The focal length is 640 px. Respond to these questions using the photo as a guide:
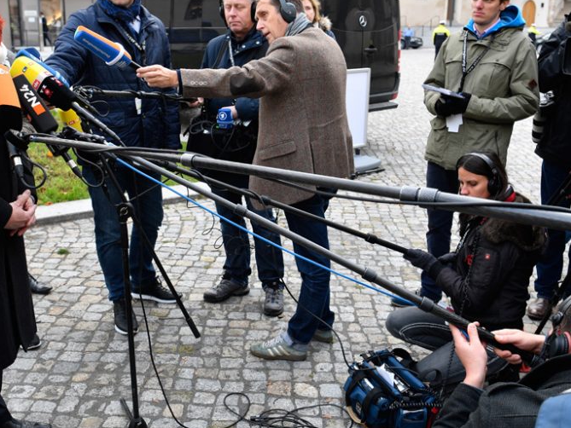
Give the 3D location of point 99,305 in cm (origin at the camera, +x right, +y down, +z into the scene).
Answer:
(-129, 64, 443)

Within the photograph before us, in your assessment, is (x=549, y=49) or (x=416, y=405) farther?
(x=549, y=49)

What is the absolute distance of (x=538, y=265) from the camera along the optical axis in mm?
4415

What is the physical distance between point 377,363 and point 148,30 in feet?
8.00

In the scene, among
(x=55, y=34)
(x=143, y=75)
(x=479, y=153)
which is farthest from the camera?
(x=55, y=34)

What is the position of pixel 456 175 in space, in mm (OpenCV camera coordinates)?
(1129, -257, 4201)

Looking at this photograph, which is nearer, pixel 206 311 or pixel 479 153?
pixel 479 153

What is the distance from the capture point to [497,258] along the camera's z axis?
305 cm

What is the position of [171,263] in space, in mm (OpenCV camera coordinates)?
(-925, 400, 5194)

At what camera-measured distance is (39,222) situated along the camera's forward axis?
601cm

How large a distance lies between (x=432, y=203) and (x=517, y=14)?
10.7ft

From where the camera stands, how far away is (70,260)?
5.21m

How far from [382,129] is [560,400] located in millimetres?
9960

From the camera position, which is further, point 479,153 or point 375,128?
point 375,128

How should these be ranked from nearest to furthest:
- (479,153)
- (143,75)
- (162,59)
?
(143,75) < (479,153) < (162,59)

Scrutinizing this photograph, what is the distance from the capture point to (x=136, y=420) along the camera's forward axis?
277 cm

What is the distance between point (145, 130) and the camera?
402 cm

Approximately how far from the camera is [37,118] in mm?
2427

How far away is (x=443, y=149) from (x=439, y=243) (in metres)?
0.64

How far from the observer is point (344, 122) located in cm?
357

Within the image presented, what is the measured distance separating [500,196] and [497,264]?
336mm

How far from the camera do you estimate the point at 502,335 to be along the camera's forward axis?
2.03m

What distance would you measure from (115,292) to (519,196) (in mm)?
2489
